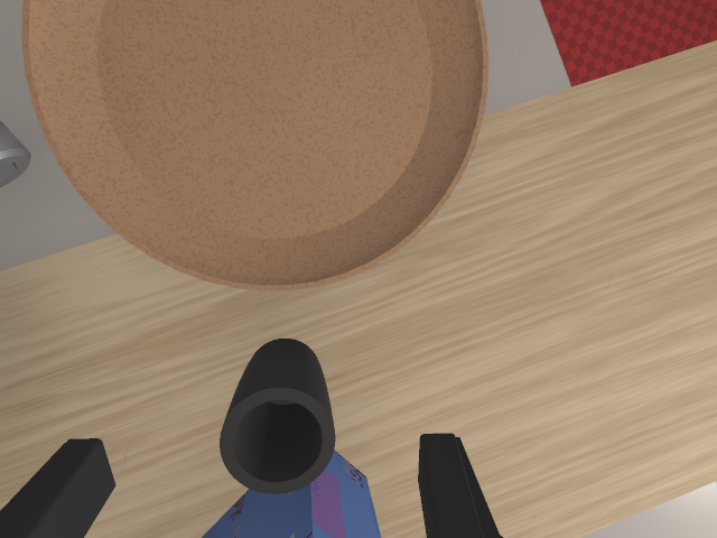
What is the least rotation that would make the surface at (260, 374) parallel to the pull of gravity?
1°.
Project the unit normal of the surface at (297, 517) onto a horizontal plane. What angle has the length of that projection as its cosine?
0°.
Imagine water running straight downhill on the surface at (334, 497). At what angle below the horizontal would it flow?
90°.
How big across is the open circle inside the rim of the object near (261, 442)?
0.026 m.
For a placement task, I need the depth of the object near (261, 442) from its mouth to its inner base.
0.048 m.
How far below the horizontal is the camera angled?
78°.
